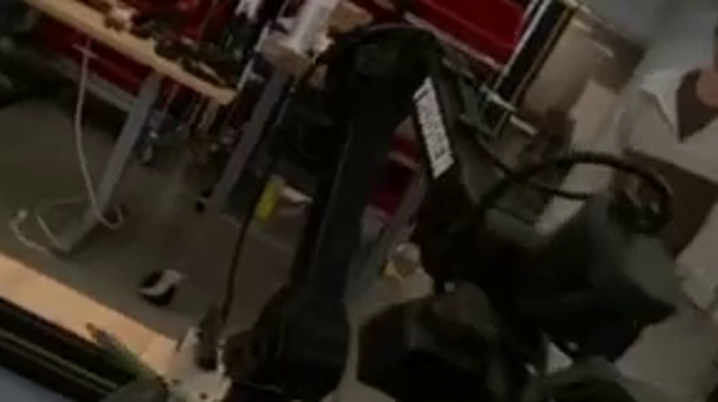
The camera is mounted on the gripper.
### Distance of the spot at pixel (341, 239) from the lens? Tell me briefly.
About 0.70 meters from the camera.

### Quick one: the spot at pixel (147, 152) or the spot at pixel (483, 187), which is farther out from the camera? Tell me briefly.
That would be the spot at pixel (147, 152).

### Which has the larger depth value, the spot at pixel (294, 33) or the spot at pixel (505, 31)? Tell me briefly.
The spot at pixel (505, 31) lies farther out.

